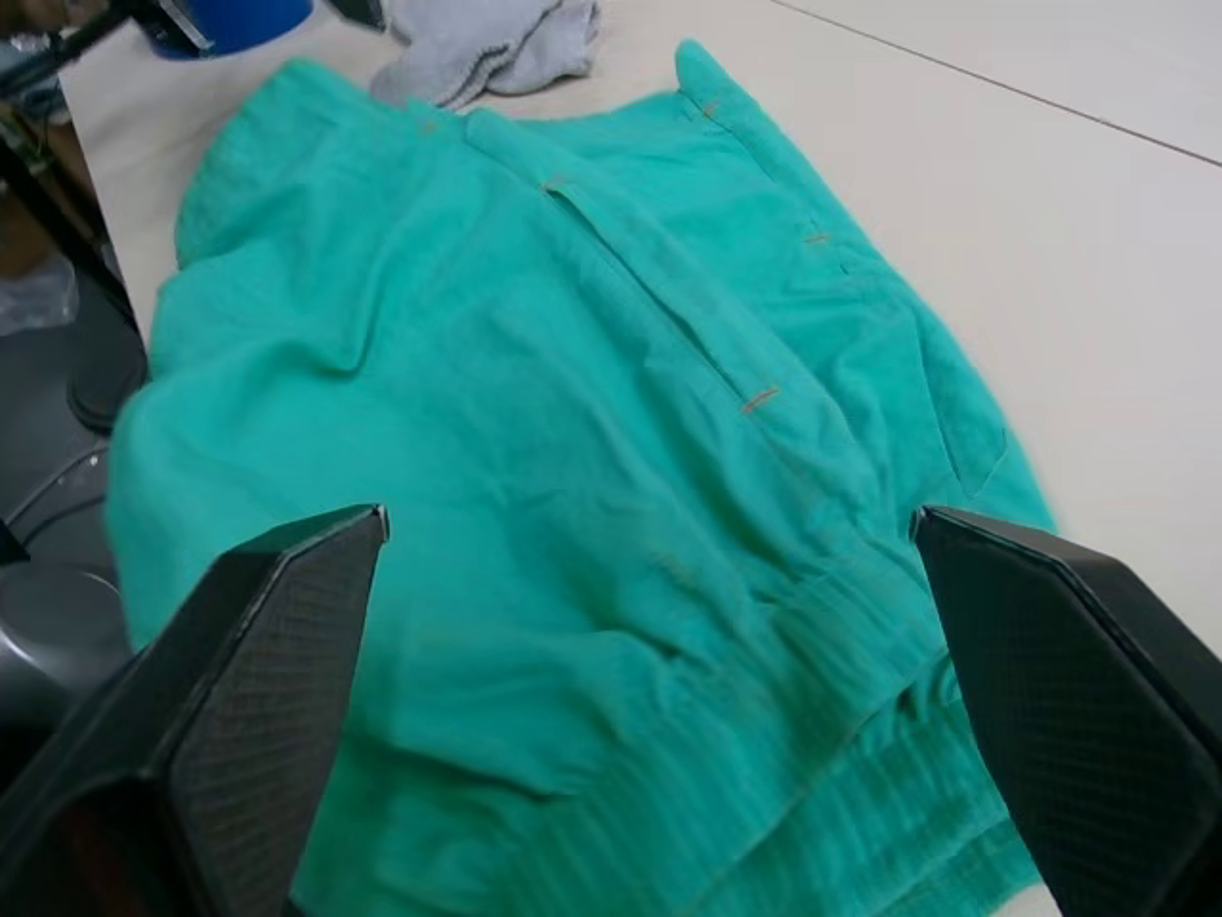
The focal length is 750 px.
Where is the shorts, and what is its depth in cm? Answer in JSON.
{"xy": [571, 480], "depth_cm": 19.4}
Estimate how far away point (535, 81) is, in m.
0.397
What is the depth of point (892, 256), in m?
0.266
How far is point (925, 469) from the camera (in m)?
0.190
